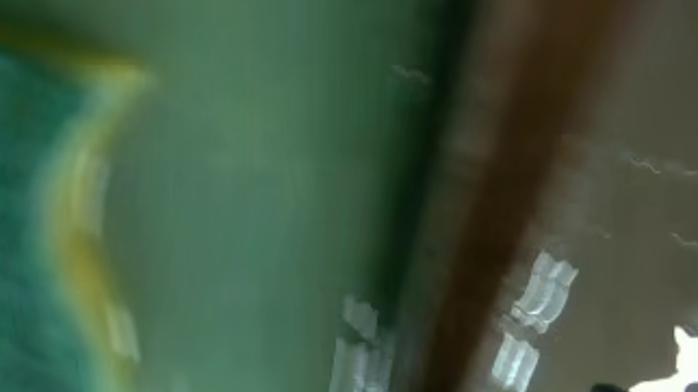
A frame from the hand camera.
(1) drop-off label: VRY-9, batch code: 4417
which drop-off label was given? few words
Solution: VRY-9
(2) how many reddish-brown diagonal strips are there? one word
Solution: One
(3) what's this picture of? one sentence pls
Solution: A blurry close-up of a green surface with a wavy yellow edge on the left and a reddish-brown strip over a grey-brown surface on the right.
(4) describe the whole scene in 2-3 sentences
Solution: The left and middle are filled by a blurred green area, with a curved yellow band and darker teal at the far left. A reddish-brown strip runs diagonally to the right of it, next to a dull grey-brown surface. There are some pale, shiny patches near the bottom and a bright white shape in the lower right corner.
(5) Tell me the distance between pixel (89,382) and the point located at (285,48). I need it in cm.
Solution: 10.4
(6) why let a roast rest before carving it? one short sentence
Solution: Resting lets the juices settle so the meat stays moist when cut.
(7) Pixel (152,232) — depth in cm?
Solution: 19.2
